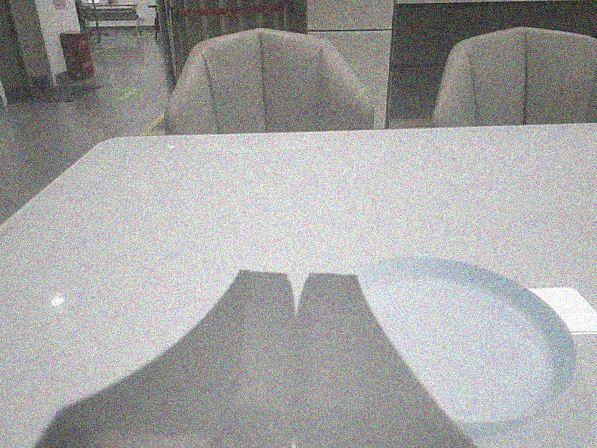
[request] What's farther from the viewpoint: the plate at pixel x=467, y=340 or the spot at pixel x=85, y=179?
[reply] The spot at pixel x=85, y=179, it's more distant.
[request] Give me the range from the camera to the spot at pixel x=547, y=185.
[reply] Looks like 0.637 meters.
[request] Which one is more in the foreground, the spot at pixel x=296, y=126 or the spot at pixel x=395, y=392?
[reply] Should be the spot at pixel x=395, y=392.
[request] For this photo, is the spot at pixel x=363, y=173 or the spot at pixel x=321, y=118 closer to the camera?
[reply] The spot at pixel x=363, y=173, it seems.
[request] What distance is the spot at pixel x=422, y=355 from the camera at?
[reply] Somewhere near 0.350 meters.
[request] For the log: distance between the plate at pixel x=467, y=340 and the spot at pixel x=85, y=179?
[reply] Somewhere around 0.590 meters.
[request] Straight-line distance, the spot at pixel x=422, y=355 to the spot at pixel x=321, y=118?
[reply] Straight line: 0.835 meters.
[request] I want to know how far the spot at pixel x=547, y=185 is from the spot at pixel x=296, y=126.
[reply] About 0.638 meters.
